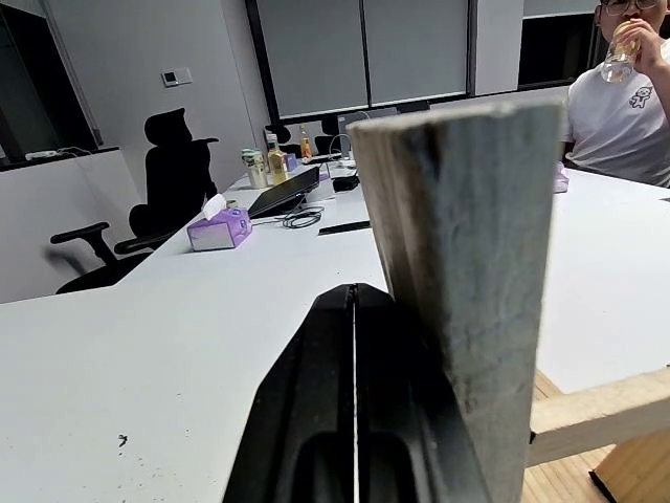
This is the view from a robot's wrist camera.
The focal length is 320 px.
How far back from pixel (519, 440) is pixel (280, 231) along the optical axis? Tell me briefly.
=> Close to 66.9 centimetres.
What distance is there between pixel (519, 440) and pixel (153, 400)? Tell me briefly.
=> Close to 33.3 centimetres.
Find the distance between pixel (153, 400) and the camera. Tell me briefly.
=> Close to 30.9 centimetres.
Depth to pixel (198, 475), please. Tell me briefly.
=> The camera is 23.7 centimetres from pixel (198, 475).
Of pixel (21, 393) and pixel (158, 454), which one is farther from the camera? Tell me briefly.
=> Pixel (21, 393) sits farther back.
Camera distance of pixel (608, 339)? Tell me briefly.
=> About 31.3 centimetres.
